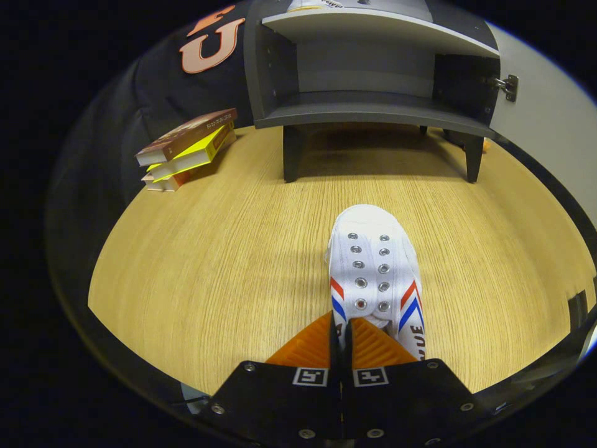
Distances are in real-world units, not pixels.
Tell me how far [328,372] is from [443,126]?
30.3cm

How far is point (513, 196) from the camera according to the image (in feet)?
0.732

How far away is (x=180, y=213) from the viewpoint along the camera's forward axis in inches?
12.79

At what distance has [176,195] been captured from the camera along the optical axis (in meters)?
0.371

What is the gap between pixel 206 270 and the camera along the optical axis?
0.767 ft

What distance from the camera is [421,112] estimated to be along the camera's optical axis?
20.4cm

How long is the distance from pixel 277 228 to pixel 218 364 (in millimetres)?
202

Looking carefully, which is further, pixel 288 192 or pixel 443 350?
pixel 288 192

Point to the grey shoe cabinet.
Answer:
[368, 68]

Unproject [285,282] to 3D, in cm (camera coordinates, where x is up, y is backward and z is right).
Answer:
(-6.9, -20.6, -1.6)

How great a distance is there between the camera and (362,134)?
427 mm

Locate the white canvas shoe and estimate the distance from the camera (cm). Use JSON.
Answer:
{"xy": [374, 261], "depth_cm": 14.6}

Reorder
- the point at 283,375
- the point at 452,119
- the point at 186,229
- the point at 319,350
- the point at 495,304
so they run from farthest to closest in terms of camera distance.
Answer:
the point at 186,229
the point at 452,119
the point at 495,304
the point at 319,350
the point at 283,375

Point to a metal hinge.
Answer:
(505, 85)

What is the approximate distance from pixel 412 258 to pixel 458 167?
0.324 metres

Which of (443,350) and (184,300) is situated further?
(184,300)

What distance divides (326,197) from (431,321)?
225 millimetres

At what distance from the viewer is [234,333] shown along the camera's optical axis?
175 millimetres

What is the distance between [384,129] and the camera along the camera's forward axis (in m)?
0.444

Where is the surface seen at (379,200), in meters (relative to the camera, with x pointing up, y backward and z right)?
(0.038, -0.267, 0.111)
